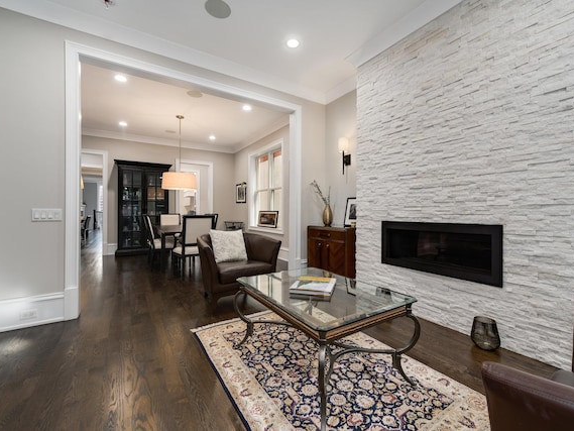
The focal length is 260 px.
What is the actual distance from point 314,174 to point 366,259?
5.67ft

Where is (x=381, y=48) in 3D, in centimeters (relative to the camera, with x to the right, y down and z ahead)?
(108, -189, 295)

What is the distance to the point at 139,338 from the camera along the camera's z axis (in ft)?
7.24

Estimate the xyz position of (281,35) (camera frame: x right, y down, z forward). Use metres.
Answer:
(-0.05, -2.00, 2.94)

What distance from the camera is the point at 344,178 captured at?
4026mm

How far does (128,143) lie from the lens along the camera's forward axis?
6378 mm

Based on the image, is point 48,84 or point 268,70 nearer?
point 48,84

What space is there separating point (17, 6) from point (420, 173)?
396cm

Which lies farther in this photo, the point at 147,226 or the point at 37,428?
the point at 147,226

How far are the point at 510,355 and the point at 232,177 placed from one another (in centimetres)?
693

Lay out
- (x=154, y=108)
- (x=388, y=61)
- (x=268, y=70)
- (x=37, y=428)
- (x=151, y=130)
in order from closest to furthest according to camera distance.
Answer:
(x=37, y=428), (x=388, y=61), (x=268, y=70), (x=154, y=108), (x=151, y=130)

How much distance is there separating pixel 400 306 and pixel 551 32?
2171mm

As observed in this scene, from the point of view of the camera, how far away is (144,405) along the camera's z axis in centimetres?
145

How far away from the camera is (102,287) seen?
364 centimetres

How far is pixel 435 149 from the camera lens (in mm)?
2440

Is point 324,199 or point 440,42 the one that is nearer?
point 440,42

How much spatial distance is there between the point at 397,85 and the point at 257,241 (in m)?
2.43

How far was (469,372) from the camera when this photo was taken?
5.51 feet

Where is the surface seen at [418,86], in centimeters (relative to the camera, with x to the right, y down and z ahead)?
(132, -129, 259)

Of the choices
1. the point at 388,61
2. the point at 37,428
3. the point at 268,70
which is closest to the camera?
the point at 37,428

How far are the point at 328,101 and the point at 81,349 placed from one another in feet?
14.1

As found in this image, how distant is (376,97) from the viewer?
3036 mm

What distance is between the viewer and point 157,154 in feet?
21.9
